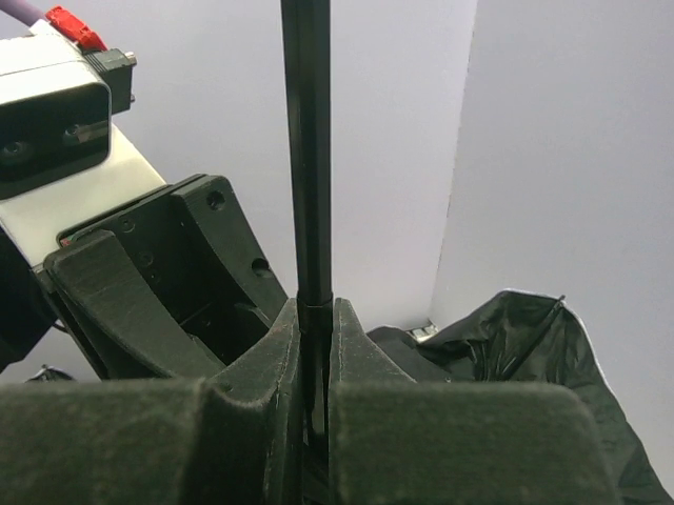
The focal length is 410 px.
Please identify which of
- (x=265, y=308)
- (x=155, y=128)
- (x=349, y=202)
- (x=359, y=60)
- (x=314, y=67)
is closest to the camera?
(x=314, y=67)

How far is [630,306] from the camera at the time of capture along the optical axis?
0.488 m

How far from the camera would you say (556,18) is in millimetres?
516

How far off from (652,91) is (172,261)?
0.506 m

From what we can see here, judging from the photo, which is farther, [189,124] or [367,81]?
[367,81]

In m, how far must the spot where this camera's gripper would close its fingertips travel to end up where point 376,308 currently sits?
0.726

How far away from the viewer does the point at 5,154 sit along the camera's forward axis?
125mm

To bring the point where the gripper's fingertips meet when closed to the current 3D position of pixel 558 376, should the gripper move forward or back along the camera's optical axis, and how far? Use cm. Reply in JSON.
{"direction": "forward", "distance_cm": 20.3}

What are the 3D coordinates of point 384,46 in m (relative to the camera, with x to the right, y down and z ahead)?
(0.068, -0.311, 0.615)

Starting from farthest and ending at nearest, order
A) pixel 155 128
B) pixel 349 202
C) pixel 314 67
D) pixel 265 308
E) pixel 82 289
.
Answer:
pixel 349 202
pixel 155 128
pixel 265 308
pixel 82 289
pixel 314 67

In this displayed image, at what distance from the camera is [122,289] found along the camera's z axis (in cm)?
13.1

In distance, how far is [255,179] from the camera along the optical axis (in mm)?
639

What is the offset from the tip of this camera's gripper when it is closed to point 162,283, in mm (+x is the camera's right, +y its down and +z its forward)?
(-61, -9, 7)

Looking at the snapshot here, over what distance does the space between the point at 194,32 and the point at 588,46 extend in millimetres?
481

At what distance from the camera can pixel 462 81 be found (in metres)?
0.691

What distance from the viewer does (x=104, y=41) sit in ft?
1.606

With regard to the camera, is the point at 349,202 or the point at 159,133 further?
the point at 349,202

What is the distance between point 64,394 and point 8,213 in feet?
0.467

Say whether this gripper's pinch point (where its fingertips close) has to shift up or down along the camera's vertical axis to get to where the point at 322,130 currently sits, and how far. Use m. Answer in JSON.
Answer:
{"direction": "up", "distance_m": 0.044}

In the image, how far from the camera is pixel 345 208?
725mm

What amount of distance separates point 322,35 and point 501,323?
364 mm

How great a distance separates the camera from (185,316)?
0.529 ft

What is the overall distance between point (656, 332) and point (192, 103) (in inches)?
25.16

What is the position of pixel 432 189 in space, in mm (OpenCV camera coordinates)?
(173, -121, 773)

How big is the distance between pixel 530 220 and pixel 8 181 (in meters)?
0.622

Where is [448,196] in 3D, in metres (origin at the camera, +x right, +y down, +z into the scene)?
(0.208, -0.112, 0.794)
